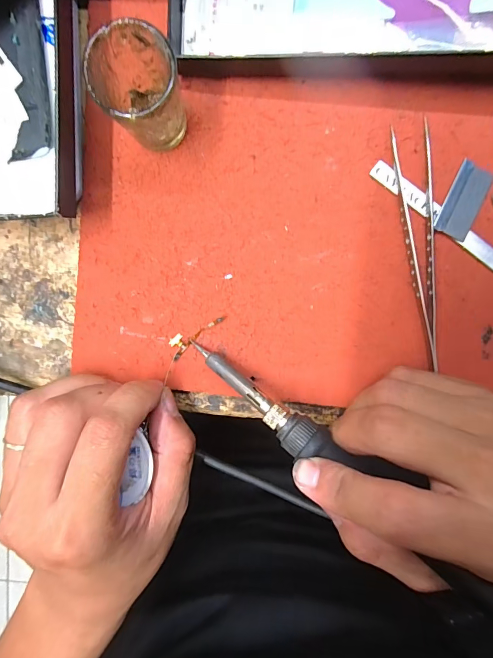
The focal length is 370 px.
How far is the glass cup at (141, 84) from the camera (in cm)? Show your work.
Edges: (143, 20), (143, 147)
True size ≈ 5.7 cm
Apparent size = 147 - 20 = 127 px
Depth = focal length * true size / apparent size = 370 * 5.7 / 127 = 16.6 cm
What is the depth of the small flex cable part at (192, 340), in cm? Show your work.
Edges: (173, 359), (226, 316)
True size ≈ 3.7 cm
Apparent size = sqrt((226 - 173)^2 + (359 - 316)^2) = 68 px
Depth = focal length * true size / apparent size = 370 * 3.7 / 68 = 20.1 cm
